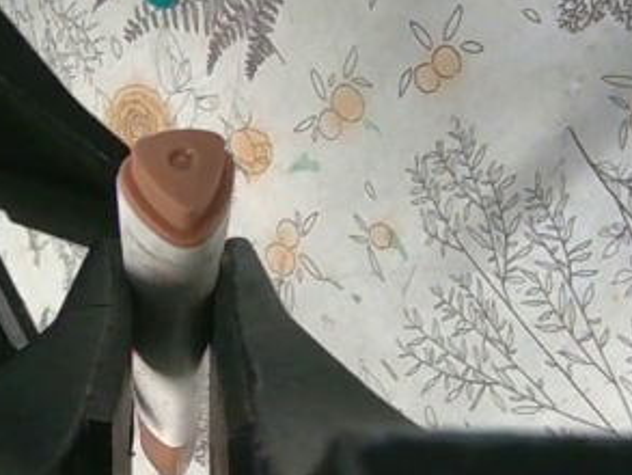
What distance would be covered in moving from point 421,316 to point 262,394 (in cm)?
21.6

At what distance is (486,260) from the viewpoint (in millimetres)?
282

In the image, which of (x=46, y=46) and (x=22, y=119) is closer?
(x=22, y=119)

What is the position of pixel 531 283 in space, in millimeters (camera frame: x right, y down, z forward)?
(59, 12, 275)

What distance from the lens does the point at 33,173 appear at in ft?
0.59

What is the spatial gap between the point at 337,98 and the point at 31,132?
0.15m

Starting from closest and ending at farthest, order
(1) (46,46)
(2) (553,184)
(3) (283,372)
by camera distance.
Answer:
(3) (283,372) < (2) (553,184) < (1) (46,46)

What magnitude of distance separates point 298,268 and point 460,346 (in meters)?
0.06

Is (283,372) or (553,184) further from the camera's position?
(553,184)

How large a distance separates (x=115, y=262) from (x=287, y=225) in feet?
0.65

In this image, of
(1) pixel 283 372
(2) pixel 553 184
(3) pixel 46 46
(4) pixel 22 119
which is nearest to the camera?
(1) pixel 283 372

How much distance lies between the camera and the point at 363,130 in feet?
0.98

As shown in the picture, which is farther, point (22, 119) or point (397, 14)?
point (397, 14)

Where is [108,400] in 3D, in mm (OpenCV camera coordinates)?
(-19, 14, 83)

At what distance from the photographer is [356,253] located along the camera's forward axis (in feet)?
1.01

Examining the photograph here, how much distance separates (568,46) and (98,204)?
14.2 cm

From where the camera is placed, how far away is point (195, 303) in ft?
0.41

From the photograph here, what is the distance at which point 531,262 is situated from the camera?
27.4 cm

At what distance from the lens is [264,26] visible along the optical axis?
1.032 feet

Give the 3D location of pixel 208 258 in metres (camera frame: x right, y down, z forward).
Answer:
(-0.014, 0.002, 0.116)

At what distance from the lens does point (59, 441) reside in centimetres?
7.2

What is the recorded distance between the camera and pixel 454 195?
0.28 metres

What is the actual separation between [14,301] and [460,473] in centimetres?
42.1
